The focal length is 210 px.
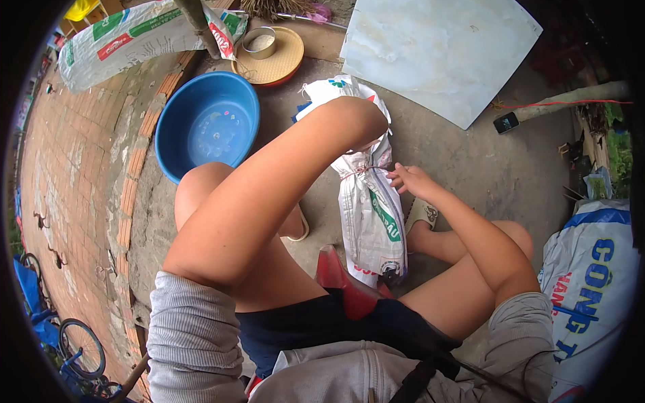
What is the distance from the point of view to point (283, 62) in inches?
23.82

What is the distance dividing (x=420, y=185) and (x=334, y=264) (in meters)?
0.320

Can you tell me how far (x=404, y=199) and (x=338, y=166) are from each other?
0.358 meters

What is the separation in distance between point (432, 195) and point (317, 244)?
0.475m

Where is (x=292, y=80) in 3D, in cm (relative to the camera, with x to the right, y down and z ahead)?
(-11.6, -46.3, 70.3)

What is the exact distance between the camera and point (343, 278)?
45.8 cm

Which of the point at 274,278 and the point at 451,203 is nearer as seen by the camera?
the point at 274,278

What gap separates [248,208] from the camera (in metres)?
0.170

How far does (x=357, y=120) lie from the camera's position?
0.186 metres

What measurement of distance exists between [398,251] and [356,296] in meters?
0.149

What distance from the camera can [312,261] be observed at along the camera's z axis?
0.740 m

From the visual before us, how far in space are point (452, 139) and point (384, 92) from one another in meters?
0.350

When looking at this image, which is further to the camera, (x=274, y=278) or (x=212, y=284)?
(x=274, y=278)

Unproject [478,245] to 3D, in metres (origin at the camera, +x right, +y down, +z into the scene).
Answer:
(0.251, 0.072, 0.263)

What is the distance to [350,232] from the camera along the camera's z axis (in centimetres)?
57.6

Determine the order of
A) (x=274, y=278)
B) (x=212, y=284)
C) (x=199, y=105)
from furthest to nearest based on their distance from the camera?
(x=199, y=105) > (x=274, y=278) > (x=212, y=284)

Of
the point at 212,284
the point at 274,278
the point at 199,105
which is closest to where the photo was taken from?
the point at 212,284

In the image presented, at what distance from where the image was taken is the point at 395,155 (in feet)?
2.410

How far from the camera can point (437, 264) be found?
73.3 cm

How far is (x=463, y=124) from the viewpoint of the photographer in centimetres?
70.3

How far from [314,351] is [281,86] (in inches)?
32.42

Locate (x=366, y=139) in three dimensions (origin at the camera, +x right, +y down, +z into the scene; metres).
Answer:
(0.045, -0.064, 0.205)

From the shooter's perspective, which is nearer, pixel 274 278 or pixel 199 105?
pixel 274 278
